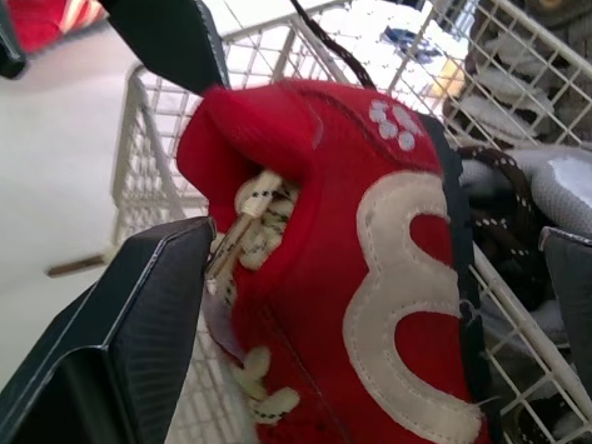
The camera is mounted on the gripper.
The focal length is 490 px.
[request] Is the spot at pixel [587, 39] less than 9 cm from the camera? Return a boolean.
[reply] False
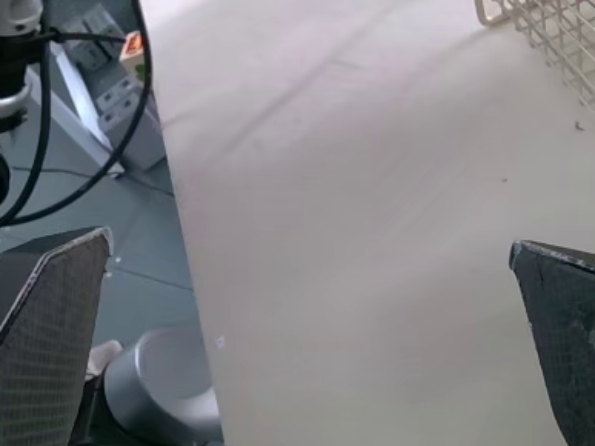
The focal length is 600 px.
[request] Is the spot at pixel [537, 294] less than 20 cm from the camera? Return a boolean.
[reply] True
